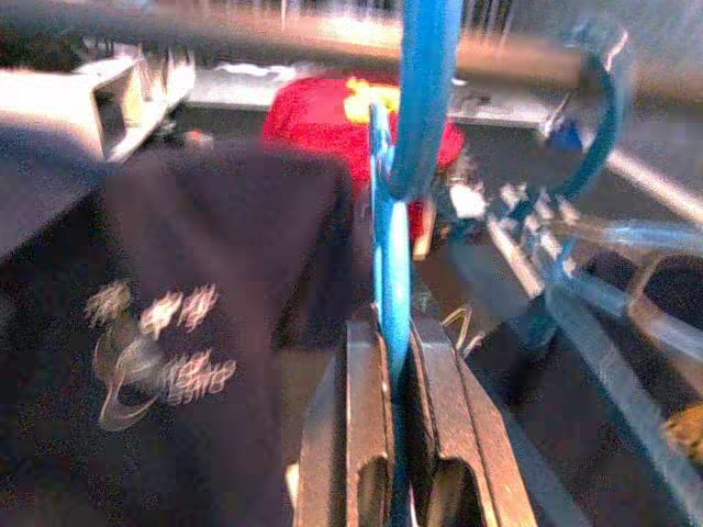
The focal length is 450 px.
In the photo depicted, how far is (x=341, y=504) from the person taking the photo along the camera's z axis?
62 millimetres

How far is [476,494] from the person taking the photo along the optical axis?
0.06m

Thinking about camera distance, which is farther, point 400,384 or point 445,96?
point 400,384

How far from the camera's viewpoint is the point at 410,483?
3.06 inches

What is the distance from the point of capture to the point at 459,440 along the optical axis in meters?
0.07

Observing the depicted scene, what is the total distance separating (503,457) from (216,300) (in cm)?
17.6

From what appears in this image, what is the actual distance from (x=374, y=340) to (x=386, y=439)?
0.02 metres

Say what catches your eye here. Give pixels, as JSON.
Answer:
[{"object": "blurred rail", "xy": [275, 32]}, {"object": "blue hanger", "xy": [391, 264]}]

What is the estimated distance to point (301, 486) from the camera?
6.4 centimetres

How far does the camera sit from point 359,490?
65 mm

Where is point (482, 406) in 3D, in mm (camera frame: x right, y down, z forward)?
(22, 25, 74)

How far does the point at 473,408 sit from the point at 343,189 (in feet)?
0.67

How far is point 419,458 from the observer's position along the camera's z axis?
0.240 feet

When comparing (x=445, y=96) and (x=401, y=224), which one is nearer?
(x=445, y=96)

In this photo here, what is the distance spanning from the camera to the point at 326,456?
0.07 meters

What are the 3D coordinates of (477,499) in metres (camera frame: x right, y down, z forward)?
(0.018, 0.034, 0.063)

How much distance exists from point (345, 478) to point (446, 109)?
0.181 feet
